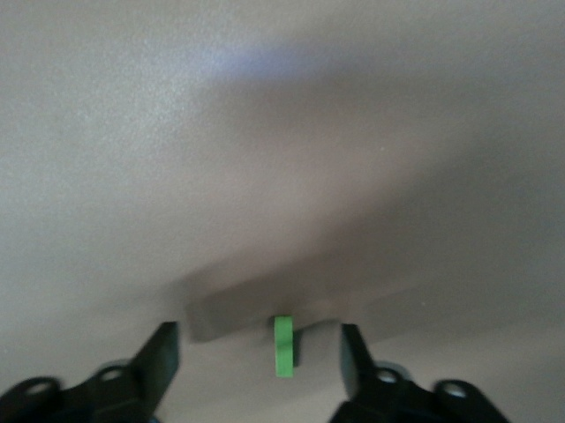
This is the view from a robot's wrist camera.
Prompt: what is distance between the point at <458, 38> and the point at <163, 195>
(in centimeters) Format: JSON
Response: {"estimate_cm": 12.6}

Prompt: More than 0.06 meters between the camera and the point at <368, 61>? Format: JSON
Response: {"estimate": true}

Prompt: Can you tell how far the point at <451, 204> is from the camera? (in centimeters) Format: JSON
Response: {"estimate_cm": 13.8}

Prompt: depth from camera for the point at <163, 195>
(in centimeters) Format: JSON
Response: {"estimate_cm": 14.2}

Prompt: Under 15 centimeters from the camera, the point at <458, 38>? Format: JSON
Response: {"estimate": true}

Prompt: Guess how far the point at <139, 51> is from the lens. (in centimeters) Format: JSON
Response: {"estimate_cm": 12.4}

